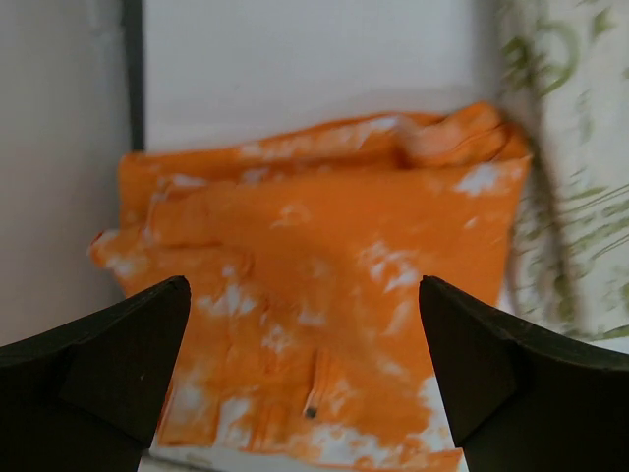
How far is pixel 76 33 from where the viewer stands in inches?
10.30

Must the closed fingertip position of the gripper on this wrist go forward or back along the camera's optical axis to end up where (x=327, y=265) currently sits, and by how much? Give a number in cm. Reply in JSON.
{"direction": "forward", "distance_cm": 7.8}

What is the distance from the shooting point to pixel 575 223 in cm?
20.9

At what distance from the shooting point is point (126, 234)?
0.241 metres

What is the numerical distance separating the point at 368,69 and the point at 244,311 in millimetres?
175

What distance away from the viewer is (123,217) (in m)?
0.266

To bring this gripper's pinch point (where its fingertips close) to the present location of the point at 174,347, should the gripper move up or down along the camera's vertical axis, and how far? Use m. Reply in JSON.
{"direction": "down", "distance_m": 0.021}

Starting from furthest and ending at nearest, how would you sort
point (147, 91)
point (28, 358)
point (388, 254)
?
point (147, 91), point (388, 254), point (28, 358)

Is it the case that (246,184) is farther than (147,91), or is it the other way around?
(147,91)

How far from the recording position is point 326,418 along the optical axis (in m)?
0.268

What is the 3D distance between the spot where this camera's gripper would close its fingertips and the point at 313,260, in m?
0.077

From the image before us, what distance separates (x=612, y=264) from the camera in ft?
0.711

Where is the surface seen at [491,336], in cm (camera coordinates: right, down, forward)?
(4.0, 2.2, 8.8)

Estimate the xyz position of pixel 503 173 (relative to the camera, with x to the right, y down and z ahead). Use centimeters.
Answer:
(10.1, -3.7, 20.7)

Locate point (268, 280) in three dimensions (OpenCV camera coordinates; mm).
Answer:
(-30, 24, 235)

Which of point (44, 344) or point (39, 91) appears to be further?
point (39, 91)

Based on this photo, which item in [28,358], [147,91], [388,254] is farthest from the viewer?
[147,91]

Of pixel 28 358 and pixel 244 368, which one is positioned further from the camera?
pixel 244 368

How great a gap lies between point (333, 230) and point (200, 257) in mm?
82

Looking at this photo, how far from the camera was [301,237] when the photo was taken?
0.739 ft

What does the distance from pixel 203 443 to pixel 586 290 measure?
0.267 metres

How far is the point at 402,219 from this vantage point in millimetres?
220

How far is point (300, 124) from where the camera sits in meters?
0.250

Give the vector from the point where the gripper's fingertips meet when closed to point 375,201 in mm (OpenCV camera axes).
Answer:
(39, -39, 70)

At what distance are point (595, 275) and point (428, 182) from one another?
0.112m

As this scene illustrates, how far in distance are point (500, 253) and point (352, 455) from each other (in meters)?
0.169

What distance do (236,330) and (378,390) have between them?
0.345ft
